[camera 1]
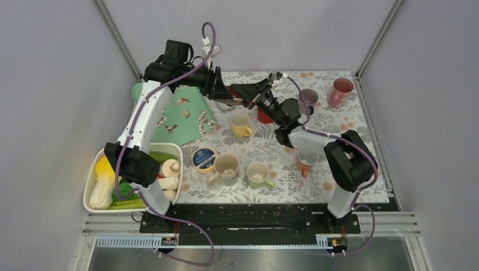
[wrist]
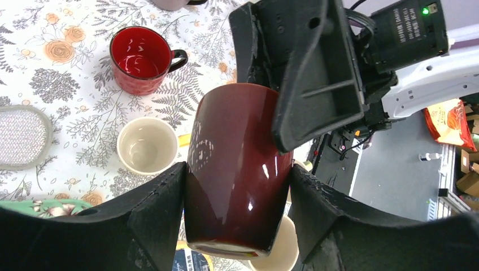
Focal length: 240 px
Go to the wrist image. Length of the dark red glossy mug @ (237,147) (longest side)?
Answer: Approx. 9 cm.
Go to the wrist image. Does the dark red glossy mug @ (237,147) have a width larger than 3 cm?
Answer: Yes.
